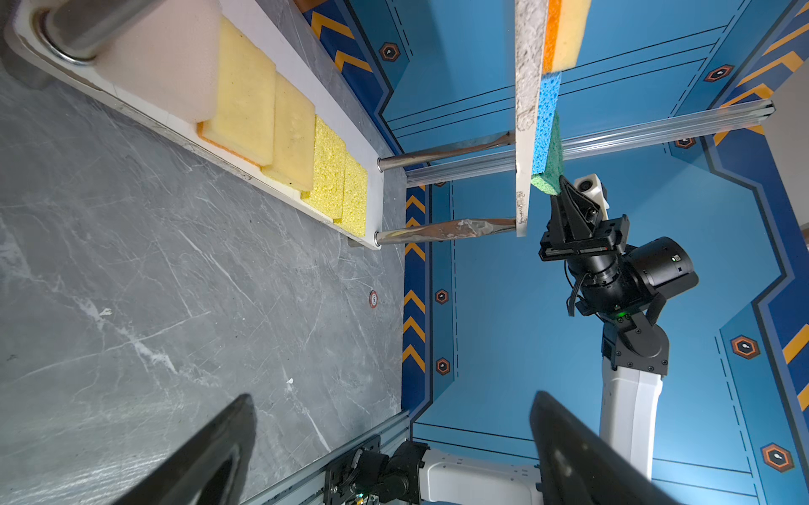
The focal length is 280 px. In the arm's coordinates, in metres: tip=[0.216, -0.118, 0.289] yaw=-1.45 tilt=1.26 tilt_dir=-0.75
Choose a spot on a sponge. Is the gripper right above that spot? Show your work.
Sponge: at (324, 197)
Going straight down, the gripper lands at: (22, 357)
Offset right in the image ≈ 0.225 m
Offset up in the image ≈ 0.178 m
Image right, in the arm's axes = (cos(yaw), sin(yaw)) = (cos(-1.45), sin(-1.45)) = (0.121, -0.993)
Image up, in the arm's axes = (-sin(yaw), cos(yaw)) = (0.993, 0.121)
Move = offset right × image right + offset up × image up = 0.225 × (0.121, -0.993) + 0.178 × (0.993, 0.121) = (0.204, -0.202) m
Goal = tip + move = (0.216, -0.118) + (0.204, -0.202) = (0.420, -0.320) m
Distance to move = √(0.204² + (-0.202)²) = 0.287 m
Lined up (within 0.02 m)? 0.287 ≥ 0.02, so no
